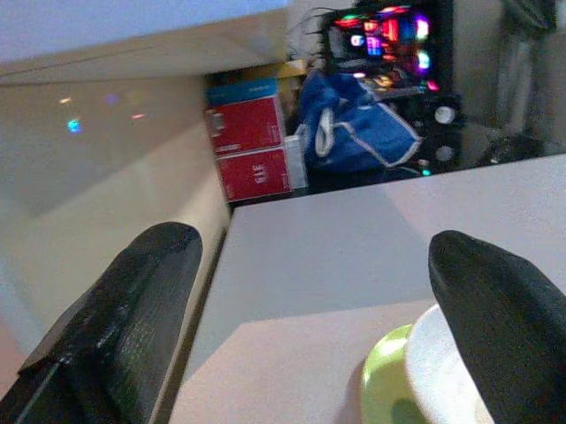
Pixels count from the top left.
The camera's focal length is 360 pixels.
The distance from the camera to the blue bag at x=358, y=128 comes out to 79.7 cm.
The distance from the camera to the spot at pixel x=85, y=180 is 28.5 cm.
The picture puts the spot at pixel x=343, y=268 at a depth of 45.3 cm.
Along the optical axis, the spot at pixel x=269, y=109 lies beyond the spot at pixel x=340, y=406 by 45.1 cm.
